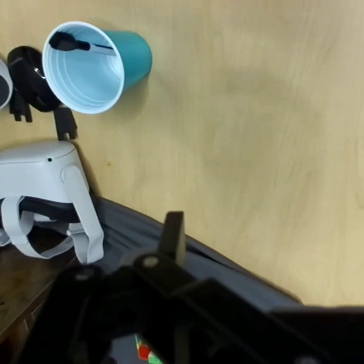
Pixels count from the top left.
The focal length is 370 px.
**Question:** Work out how far pixel (186, 161) is from the black marker at (69, 42). Roughly is fine. Reply in plain English.
**Answer:** 22 cm

**Question:** What's the depth to pixel (191, 290)? Roughly is fine. Reply in plain English.
**Answer:** Maybe 9 cm.

**Question:** Pixel (263, 182) and the black marker at (69, 42): which one is nearer to the camera? Reply in plain English.
**Answer:** The nearer one is the black marker at (69, 42).

**Question:** Tell me the distance between the camera and pixel (186, 161). Roughly is fine. Reply in plain English.
**Answer:** Estimated at 55 cm.

**Question:** Depth of pixel (40, 164) from the viewer? Roughly is fine. Reply in plain English.
**Answer:** About 53 cm.

**Question:** Please tell me the depth of pixel (350, 68) as seen from the camera. Roughly is fine. Reply in plain English.
**Answer:** I'd estimate 43 cm.

**Question:** how far away is pixel (55, 164) from the camera in this shot
Roughly is fine. Reply in plain English.
**Answer:** 54 cm, roughly.

